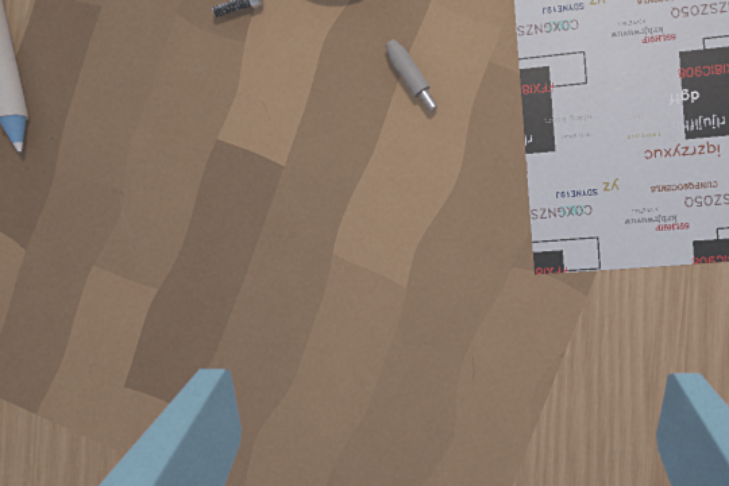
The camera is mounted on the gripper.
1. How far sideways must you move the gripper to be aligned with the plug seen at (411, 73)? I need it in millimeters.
Left 19 mm.
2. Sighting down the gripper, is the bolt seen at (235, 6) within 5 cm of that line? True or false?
False.
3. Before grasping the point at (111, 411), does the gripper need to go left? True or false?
True.
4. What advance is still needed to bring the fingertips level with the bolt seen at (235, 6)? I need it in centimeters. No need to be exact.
26 cm.
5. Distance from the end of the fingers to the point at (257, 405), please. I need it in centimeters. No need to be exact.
26 cm.
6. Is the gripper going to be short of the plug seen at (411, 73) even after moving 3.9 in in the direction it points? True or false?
True.
